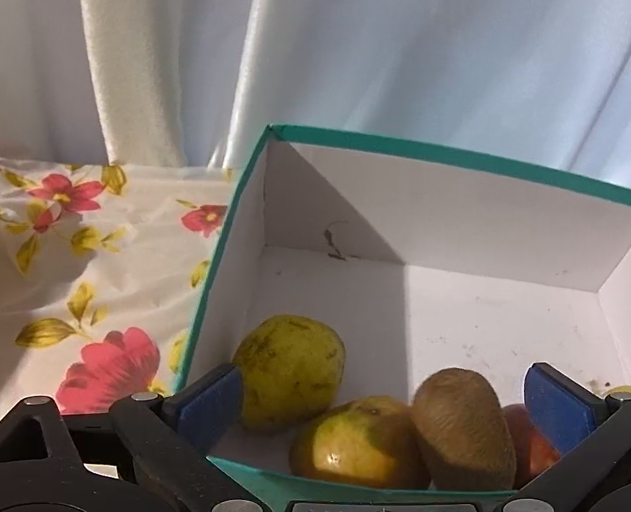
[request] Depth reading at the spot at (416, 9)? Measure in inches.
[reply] 12.5
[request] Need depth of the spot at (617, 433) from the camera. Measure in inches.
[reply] 2.8
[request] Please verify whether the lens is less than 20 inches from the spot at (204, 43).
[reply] Yes.
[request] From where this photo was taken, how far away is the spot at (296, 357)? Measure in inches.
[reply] 9.8
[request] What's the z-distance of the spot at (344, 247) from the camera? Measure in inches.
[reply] 14.5
